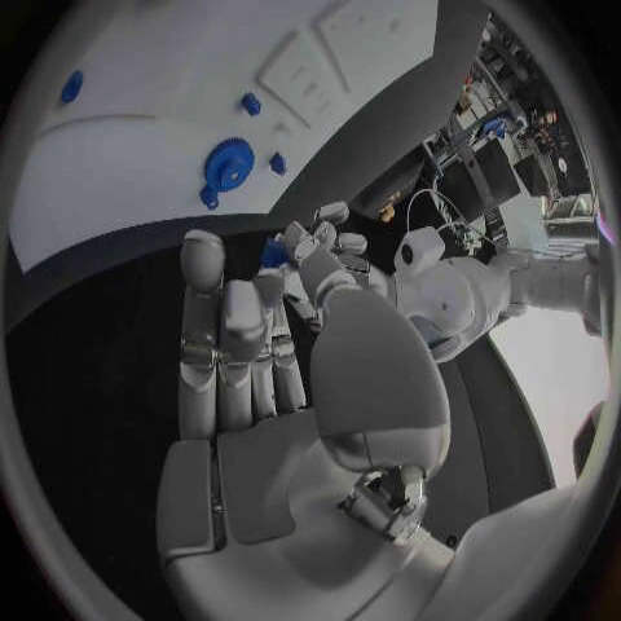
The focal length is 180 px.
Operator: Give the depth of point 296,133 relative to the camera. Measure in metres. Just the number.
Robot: 0.187
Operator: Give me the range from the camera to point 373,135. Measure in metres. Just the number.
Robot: 0.277
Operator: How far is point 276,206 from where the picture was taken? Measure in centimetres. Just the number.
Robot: 33.8
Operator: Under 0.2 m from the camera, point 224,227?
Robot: no
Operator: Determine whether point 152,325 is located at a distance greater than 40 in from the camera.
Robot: no
